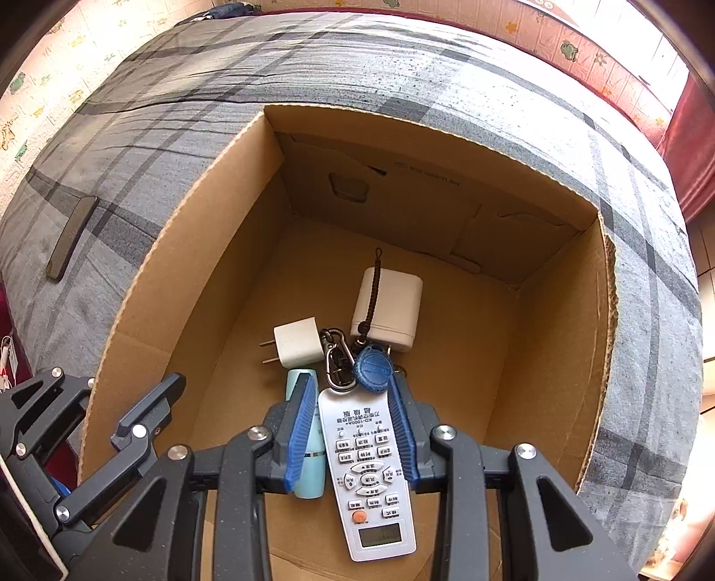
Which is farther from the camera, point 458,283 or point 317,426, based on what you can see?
point 458,283

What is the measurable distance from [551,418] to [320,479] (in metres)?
0.141

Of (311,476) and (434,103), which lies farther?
(434,103)

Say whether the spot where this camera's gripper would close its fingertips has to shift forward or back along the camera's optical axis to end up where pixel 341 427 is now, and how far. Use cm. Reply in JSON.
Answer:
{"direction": "forward", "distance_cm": 2.9}

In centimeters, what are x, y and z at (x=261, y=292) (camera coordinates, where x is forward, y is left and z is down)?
(21.2, 7.3, -1.5)

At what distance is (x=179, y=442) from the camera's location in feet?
0.533

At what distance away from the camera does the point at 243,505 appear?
0.049 m

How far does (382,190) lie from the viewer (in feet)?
0.570

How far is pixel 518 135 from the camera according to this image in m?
0.271

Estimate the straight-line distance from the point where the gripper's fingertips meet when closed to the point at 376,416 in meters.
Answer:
0.044

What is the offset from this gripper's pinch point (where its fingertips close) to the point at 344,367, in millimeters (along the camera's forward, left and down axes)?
(45, 6, 0)

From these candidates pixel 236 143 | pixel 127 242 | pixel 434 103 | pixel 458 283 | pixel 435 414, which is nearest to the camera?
pixel 435 414

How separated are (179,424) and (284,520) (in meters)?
0.107

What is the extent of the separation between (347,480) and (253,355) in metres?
0.113

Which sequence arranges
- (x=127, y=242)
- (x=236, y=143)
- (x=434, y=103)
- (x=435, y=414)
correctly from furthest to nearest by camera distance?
(x=434, y=103)
(x=127, y=242)
(x=236, y=143)
(x=435, y=414)

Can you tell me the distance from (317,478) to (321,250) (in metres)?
0.171

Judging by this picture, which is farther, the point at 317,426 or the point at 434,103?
the point at 434,103

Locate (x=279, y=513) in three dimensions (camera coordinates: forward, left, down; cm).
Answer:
(16.1, 5.5, 15.2)

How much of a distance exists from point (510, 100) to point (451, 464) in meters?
0.518

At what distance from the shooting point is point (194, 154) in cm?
27.9

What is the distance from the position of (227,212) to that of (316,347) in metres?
0.099

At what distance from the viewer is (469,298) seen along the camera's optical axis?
0.675 ft

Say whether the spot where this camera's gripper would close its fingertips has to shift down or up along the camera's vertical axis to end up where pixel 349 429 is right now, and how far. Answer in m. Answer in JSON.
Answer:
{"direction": "down", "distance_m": 0.036}

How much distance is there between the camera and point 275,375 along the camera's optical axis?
0.633ft

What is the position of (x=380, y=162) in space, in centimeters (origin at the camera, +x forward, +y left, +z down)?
(15.1, -1.7, -9.1)

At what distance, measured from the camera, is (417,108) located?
0.282 m

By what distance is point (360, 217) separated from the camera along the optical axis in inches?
8.23
